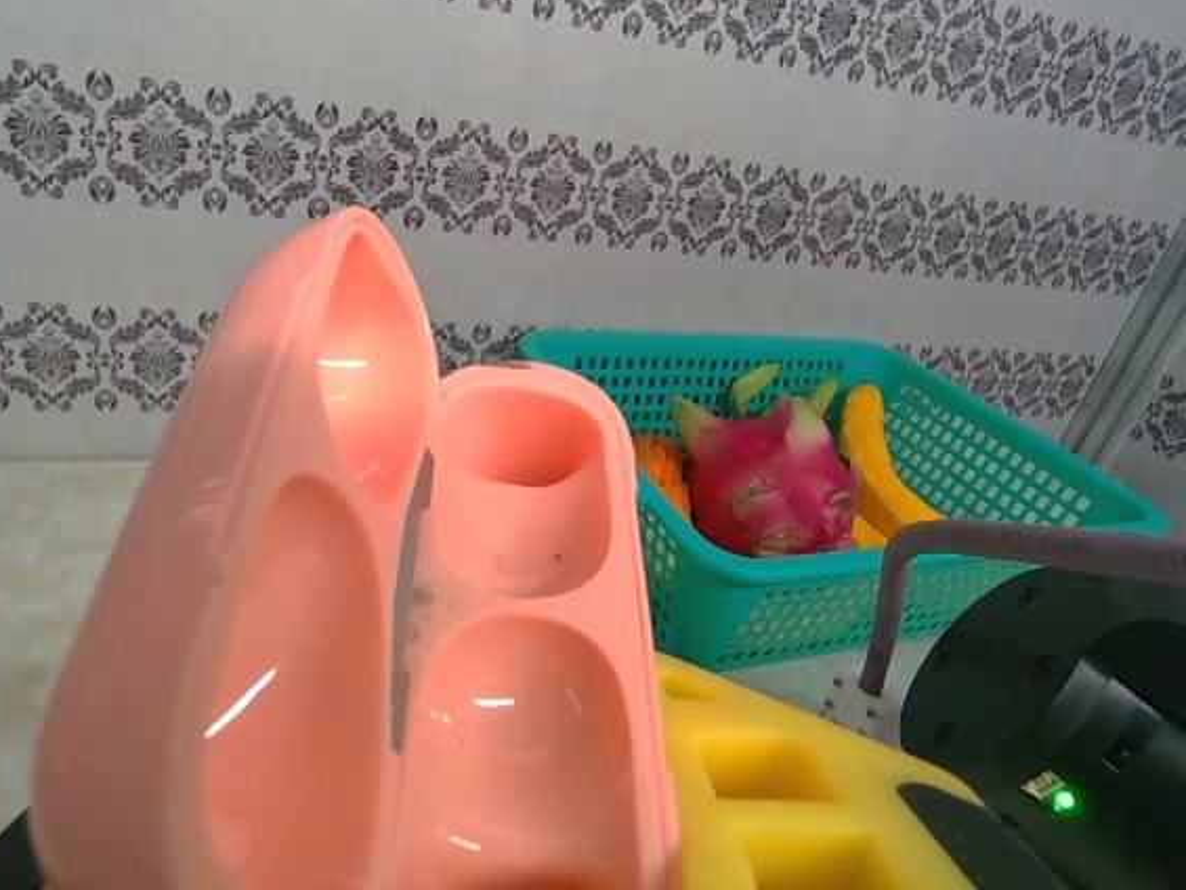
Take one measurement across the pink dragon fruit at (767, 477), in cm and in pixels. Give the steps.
Actual span ≈ 9.9 cm
Endpoints: (691, 477), (857, 477)
Span in pixels = 857 - 691 = 166 px
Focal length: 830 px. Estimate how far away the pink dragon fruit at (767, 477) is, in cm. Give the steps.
Depth = focal length * actual span / span in pixels = 830 * 9.9 / 166 = 49.5 cm
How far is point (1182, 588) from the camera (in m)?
0.155
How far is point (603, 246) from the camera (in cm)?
57.4
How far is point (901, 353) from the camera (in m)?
0.717
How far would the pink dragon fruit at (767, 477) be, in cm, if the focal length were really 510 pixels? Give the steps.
Depth = focal length * actual span / span in pixels = 510 * 9.9 / 166 = 30.4 cm
